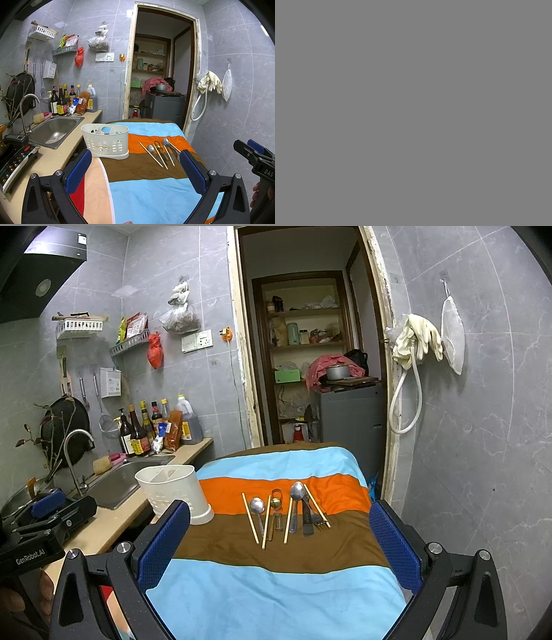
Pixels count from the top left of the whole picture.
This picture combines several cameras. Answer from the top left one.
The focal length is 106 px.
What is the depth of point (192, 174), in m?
0.075
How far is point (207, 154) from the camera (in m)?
0.855
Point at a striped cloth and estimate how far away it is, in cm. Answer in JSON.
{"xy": [146, 198], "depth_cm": 24.2}
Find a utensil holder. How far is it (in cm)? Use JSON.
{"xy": [105, 144], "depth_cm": 36.8}
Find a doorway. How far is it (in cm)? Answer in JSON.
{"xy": [161, 69], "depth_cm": 208.4}
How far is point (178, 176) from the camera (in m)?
0.318
